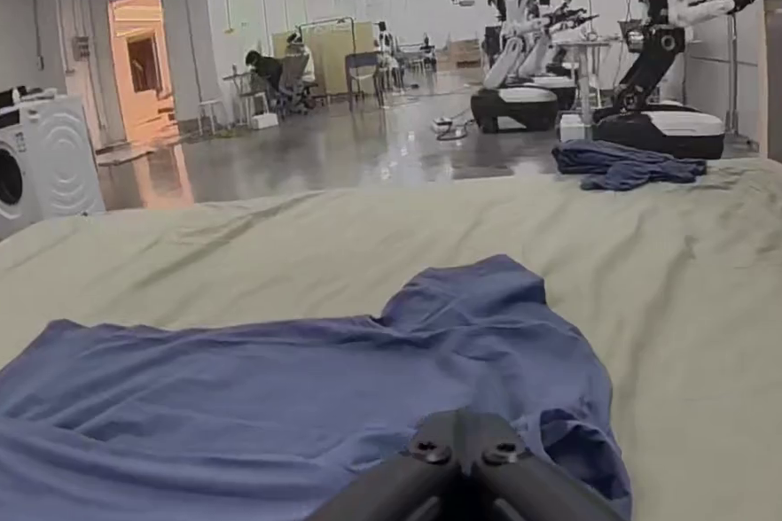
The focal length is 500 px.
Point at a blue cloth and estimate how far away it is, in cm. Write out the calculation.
Location: (616, 169)
Edge pixels: (556, 163), (705, 169)
Size in pixels = √((705 - 556)² + (169 - 163)²) = 149 px
Physical size ≈ 32.6 cm
Distance from the camera = focal length · physical size / size in pixels = 500 · 32.6 / 149 = 109.4 cm
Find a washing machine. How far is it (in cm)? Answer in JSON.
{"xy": [36, 169], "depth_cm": 218.9}
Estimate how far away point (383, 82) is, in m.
7.01
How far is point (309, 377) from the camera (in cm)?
44.3
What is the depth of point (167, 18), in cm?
637.0
